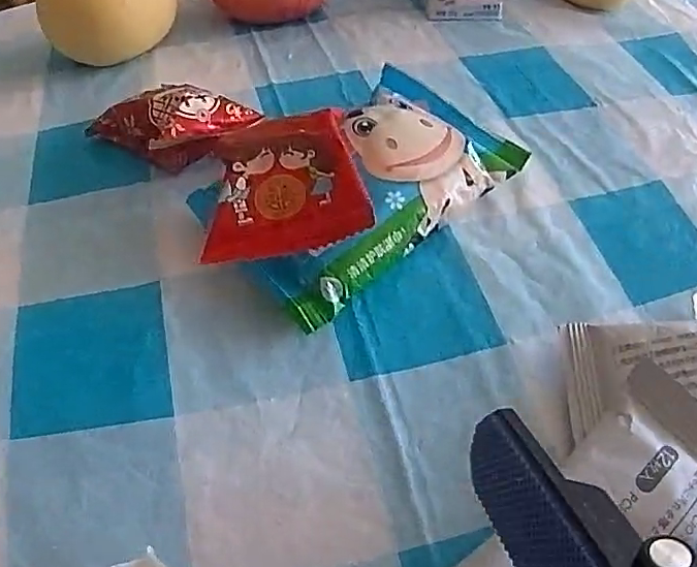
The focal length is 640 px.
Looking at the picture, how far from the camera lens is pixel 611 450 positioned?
0.531 feet

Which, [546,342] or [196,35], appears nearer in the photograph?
[546,342]

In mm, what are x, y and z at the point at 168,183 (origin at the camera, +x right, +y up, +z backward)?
(-75, 42, -256)

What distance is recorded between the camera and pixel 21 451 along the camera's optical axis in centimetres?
17.7

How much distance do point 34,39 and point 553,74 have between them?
0.313m

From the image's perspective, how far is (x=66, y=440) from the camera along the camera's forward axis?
18.1 cm

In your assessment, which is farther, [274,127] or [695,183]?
[695,183]

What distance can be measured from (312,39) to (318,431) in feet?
0.752

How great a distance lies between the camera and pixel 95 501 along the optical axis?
6.67 inches

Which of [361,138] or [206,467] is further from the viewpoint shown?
[361,138]

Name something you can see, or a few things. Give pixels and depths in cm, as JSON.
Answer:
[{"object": "cartoon cow", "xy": [418, 153], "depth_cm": 23.1}]

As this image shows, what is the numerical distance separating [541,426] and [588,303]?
0.055 m

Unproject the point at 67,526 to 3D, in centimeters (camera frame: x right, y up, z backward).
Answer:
(-7.9, -7.3, -16.3)

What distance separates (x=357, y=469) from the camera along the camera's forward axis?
0.597 ft

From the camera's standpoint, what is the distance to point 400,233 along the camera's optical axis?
0.723 ft

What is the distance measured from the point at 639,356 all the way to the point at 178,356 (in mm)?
151

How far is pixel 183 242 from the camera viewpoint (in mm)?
236

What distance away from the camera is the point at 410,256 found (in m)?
0.234
